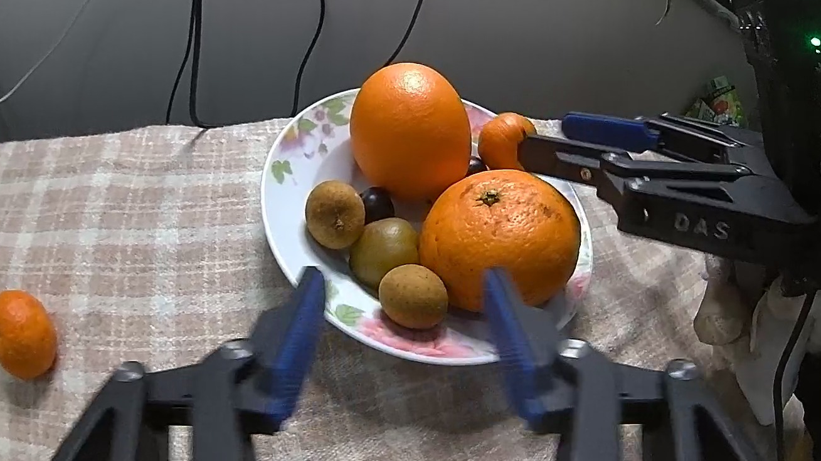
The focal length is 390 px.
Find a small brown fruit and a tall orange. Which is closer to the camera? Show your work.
Small brown fruit: pixel (413, 296), depth ≈ 14.1 cm
Tall orange: pixel (410, 130), depth ≈ 17.9 cm
Depths: 14.1 < 17.9
Closer to the camera: small brown fruit
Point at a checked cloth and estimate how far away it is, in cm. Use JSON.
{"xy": [100, 212], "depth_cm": 16.0}
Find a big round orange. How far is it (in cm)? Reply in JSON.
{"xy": [499, 240], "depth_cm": 14.3}
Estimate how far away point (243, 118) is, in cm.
38.2
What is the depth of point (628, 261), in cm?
23.7
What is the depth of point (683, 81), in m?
0.58
